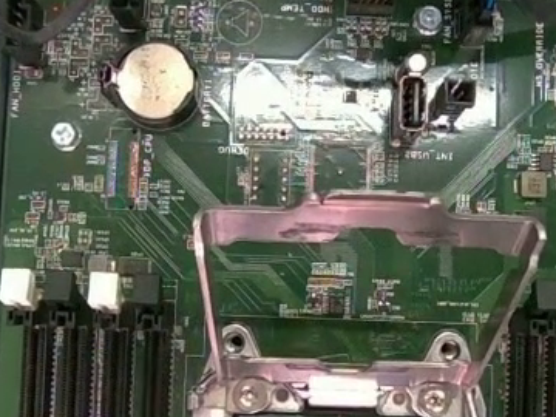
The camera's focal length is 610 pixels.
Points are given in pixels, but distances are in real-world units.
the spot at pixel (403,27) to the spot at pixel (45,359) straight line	0.128 m.
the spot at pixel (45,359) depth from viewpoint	0.155 m.
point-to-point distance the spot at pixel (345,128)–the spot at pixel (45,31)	0.078 m.
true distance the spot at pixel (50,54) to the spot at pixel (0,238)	0.050 m.
